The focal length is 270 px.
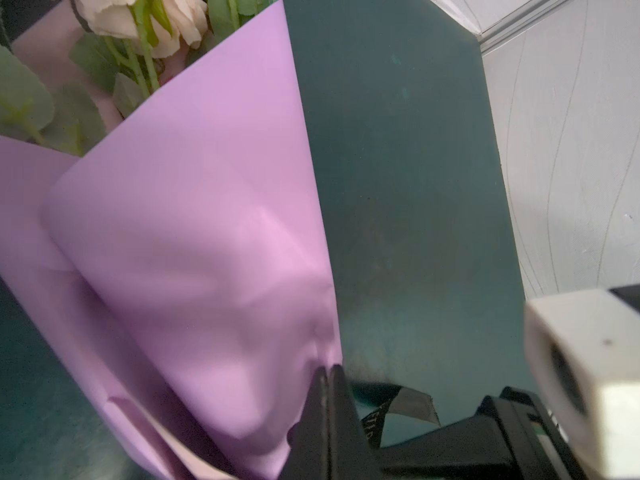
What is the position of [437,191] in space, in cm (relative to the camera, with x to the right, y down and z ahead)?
(16.7, -6.5, 37.4)

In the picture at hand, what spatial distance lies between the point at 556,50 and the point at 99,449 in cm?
78.0

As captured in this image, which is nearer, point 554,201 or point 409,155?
point 409,155

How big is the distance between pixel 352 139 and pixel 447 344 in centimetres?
26.8

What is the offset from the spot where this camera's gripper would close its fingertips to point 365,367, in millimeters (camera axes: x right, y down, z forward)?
(43, 65, 165)

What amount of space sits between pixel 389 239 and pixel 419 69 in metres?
0.256

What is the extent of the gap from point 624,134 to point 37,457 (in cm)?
74.6

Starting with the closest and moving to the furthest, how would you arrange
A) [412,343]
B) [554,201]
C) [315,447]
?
[315,447] → [412,343] → [554,201]

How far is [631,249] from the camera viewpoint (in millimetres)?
430

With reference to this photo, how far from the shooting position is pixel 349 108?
11.26 inches

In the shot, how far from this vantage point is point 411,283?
0.316 metres

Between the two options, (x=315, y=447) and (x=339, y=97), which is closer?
(x=315, y=447)

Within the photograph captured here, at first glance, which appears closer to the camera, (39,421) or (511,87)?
(39,421)

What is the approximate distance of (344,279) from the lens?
0.256m

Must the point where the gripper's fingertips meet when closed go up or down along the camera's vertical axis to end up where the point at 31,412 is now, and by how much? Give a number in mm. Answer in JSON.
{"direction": "down", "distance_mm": 27}

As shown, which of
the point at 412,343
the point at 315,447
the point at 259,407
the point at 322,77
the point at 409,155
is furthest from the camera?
the point at 409,155

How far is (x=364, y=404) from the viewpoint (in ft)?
0.833

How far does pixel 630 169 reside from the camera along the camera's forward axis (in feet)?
1.387

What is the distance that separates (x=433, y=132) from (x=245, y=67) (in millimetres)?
341

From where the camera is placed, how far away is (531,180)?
531 mm

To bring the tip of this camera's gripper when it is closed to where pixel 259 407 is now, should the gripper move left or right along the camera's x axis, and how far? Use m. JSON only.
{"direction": "left", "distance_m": 0.030}

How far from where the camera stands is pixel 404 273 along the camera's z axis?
0.309 metres

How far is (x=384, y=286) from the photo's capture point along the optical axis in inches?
11.31

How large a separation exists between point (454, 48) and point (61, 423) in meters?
0.629

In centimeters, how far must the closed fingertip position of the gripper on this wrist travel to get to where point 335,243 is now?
16.7

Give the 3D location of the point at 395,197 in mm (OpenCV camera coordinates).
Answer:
(89, -47, 315)

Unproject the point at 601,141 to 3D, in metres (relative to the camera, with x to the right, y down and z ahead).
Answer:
(0.487, -0.160, 0.446)
